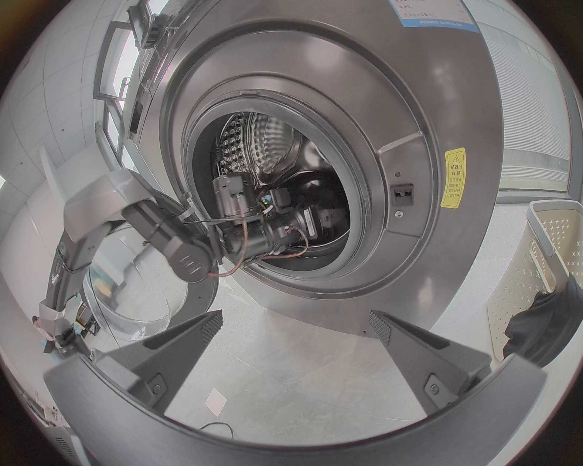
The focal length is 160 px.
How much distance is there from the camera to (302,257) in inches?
13.99

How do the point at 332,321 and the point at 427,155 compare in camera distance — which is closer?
the point at 427,155

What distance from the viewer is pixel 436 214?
0.115 meters

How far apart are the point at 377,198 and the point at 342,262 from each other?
0.367 feet

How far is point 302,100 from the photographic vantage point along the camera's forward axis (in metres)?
0.112

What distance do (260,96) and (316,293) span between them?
35.3cm

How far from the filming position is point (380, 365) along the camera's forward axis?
0.994 feet

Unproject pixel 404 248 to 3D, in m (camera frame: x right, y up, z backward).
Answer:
(0.134, -0.018, -0.165)

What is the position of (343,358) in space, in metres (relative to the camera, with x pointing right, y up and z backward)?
(0.146, -0.353, -0.361)

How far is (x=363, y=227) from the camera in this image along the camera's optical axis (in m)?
0.170

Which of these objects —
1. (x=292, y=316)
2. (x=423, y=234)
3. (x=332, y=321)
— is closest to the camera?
(x=423, y=234)

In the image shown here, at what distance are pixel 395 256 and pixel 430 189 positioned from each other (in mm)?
98

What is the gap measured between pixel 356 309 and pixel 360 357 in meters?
0.197

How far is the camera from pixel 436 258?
5.53 inches

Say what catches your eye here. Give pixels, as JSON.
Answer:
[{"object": "basket", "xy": [546, 237]}, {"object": "garment", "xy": [543, 321]}]

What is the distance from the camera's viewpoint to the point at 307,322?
495 mm

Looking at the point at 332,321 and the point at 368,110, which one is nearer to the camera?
the point at 368,110

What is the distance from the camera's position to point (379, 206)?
148mm
